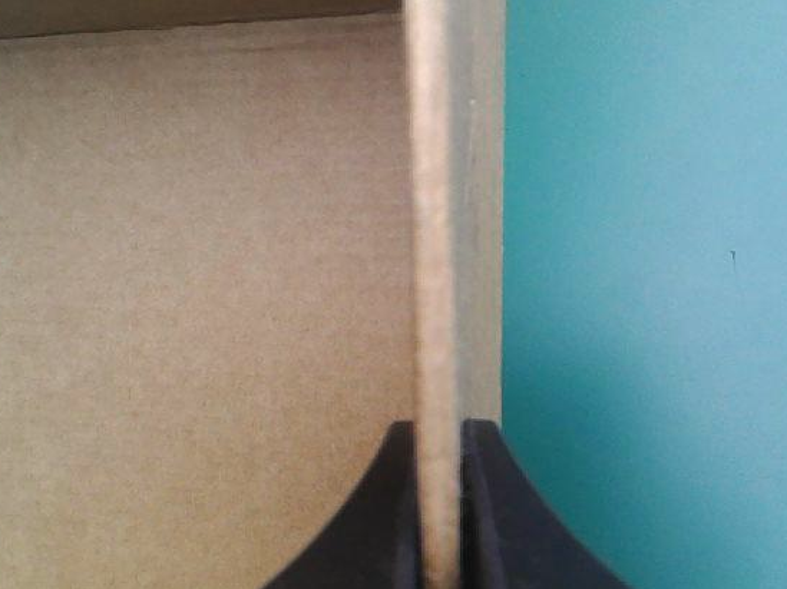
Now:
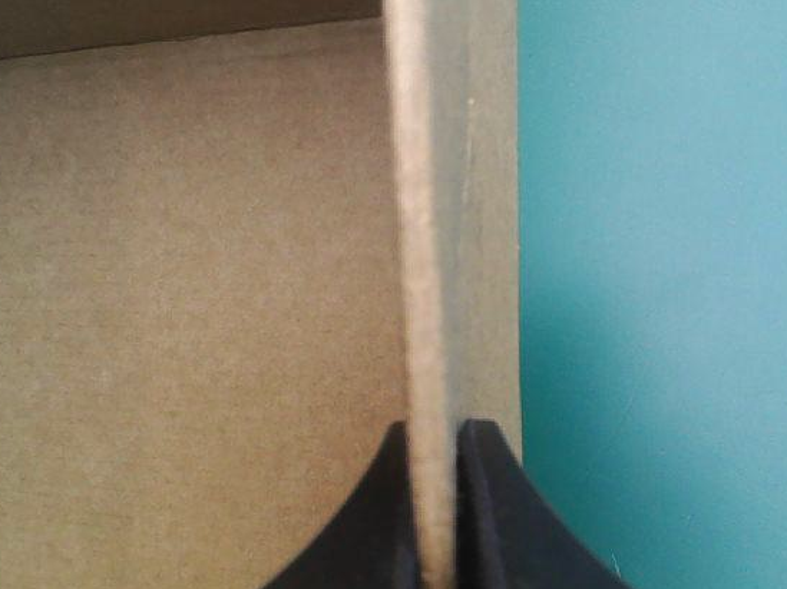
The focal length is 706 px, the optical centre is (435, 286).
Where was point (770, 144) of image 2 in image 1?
[709, 166]
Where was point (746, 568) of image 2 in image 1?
[643, 521]
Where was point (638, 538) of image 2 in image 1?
[558, 490]
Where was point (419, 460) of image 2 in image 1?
moved
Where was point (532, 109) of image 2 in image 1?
[512, 121]
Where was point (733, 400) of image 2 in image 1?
[650, 381]
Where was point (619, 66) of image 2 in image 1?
[590, 90]
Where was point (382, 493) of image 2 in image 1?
on the gripper
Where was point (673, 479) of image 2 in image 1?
[592, 443]
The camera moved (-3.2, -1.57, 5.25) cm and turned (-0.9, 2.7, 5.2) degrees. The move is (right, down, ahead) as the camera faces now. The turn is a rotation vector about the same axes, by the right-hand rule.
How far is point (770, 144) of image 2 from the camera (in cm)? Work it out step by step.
Match in image 1: (709, 166)
Lens distortion: small
Without the rotation = (709, 166) rotated by (0.9, -2.7, -5.2) degrees = (660, 134)
Parallax in x = 660 - 770 = -110 px
Pixels from centre = 660 - 435 = 225 px
Depth = (focal length * move right - pixels from centre * move ahead) / parallax = (706 * (-3.2) - 225 * 5.25) / (-110) = (-2259.2 - 1181.25) / (-110) = -3440.45 / (-110) = 31.3 cm
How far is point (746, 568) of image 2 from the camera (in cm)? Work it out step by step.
Match in image 1: (643, 521)
Lens distortion: small
Without the rotation = (643, 521) rotated by (0.9, -2.7, -5.2) degrees = (626, 488)
Parallax in x = 626 - 746 = -120 px
Pixels from centre = 626 - 435 = 191 px
Depth = (focal length * move right - pixels from centre * move ahead) / parallax = (706 * (-3.2) - 191 * 5.25) / (-120) = (-2259.2 - 1002.75) / (-120) = -3261.95 / (-120) = 27.2 cm
